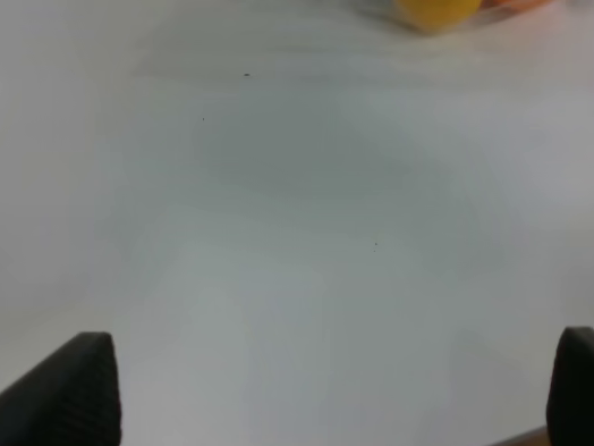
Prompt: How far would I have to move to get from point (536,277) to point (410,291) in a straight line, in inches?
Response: about 2.7 inches

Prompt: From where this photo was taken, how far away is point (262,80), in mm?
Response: about 454 millimetres

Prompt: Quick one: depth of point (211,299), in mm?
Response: about 351 millimetres

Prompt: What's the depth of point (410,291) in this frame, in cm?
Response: about 35.6 centimetres

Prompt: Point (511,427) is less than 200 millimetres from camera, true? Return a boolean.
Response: false

